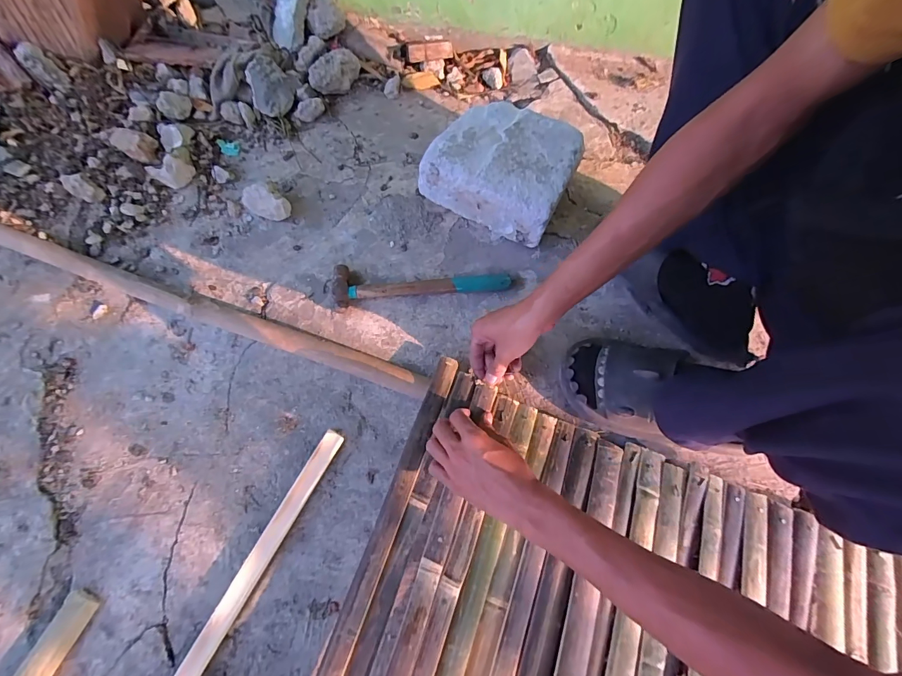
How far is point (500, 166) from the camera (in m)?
0.59
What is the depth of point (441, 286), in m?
0.60
